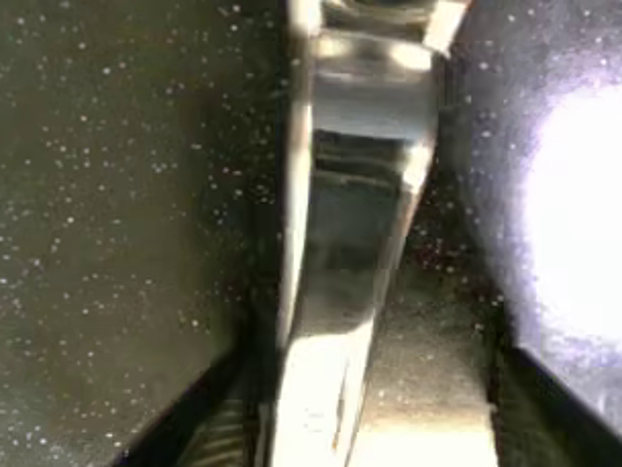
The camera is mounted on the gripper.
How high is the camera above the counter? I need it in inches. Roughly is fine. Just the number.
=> 3
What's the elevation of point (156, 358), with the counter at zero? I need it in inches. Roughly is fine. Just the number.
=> 0
